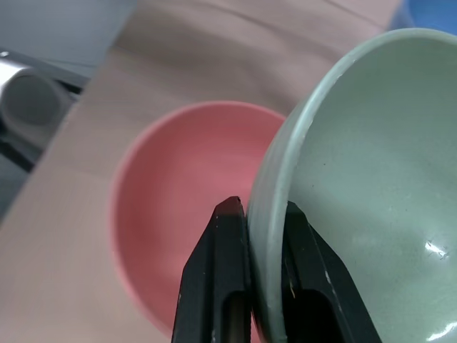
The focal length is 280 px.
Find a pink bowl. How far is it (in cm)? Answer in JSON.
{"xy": [175, 193], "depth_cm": 18.4}
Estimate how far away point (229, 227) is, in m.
0.071
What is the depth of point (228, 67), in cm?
26.6
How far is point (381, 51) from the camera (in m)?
0.075
